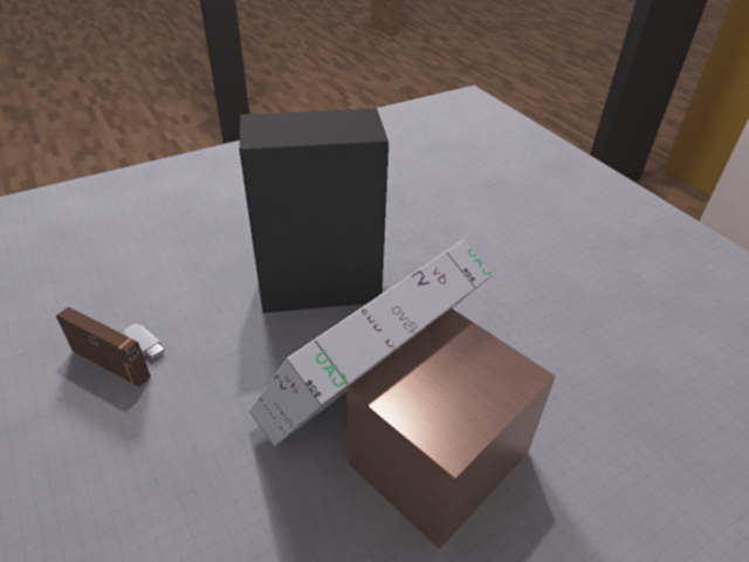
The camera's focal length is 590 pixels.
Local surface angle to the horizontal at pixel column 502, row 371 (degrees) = 0°
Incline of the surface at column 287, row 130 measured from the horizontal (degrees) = 0°
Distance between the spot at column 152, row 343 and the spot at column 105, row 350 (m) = 0.039m
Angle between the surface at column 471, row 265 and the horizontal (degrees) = 28°
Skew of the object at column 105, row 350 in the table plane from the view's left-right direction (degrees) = 29°
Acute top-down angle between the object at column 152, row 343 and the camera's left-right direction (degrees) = 42°
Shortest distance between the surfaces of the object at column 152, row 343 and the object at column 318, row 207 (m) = 0.081m
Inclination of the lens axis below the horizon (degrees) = 42°
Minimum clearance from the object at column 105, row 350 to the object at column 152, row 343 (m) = 0.011m
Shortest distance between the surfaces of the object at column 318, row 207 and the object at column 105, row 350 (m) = 0.099m
